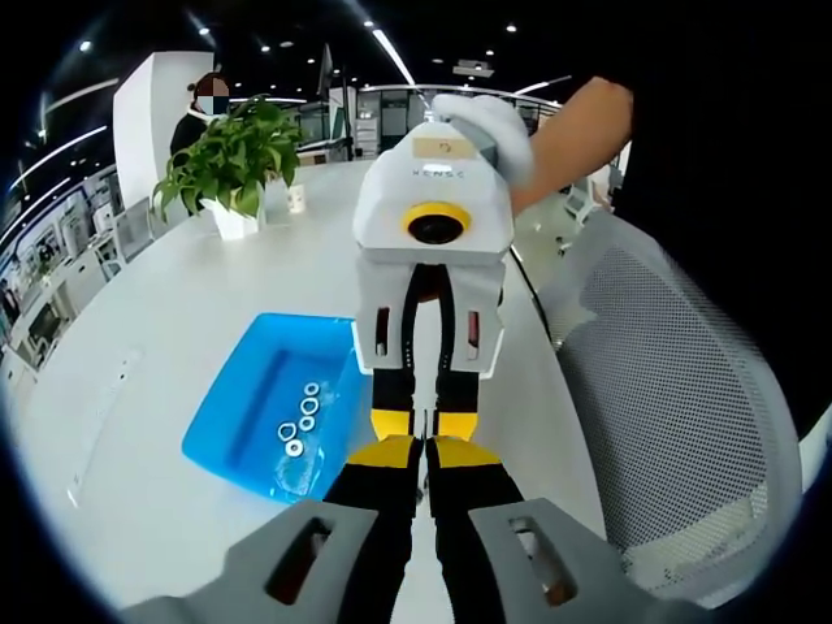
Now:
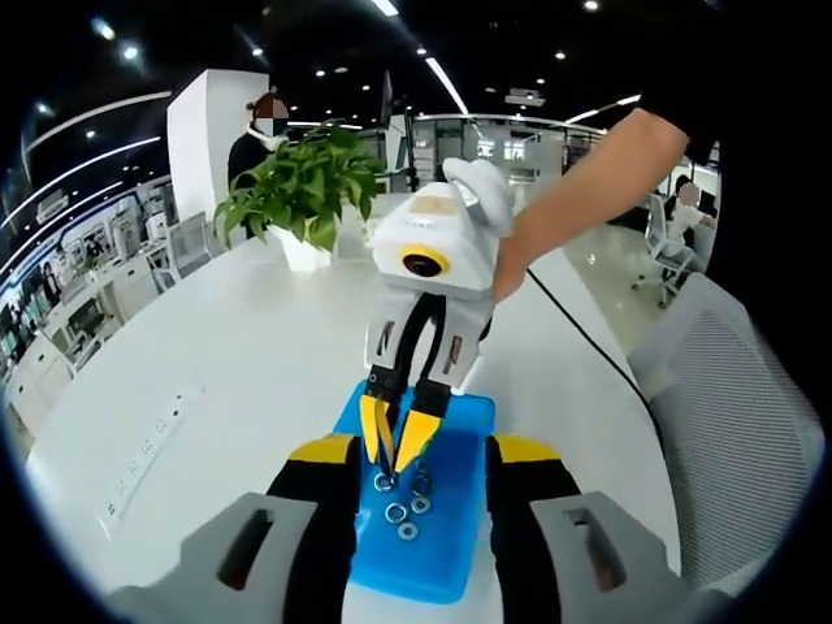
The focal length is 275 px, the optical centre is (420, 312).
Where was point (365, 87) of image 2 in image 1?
[310, 61]
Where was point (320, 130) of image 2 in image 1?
[248, 105]
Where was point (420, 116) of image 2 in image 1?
[365, 87]
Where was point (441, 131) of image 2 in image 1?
[386, 102]
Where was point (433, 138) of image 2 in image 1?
[378, 109]
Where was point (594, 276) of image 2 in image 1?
[535, 239]
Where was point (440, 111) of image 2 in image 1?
[386, 82]
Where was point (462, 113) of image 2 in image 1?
[408, 84]
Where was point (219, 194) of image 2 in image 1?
[162, 178]
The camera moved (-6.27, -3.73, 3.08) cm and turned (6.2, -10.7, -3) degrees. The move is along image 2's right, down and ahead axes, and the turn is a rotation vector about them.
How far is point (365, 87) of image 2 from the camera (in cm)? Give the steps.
Match in image 1: (310, 61)
Lens distortion: too large to triangulate
Estimated depth ≈ 368.5 cm
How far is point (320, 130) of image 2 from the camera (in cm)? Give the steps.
Match in image 1: (248, 105)
Lens distortion: too large to triangulate
Estimated depth ≈ 46.8 cm
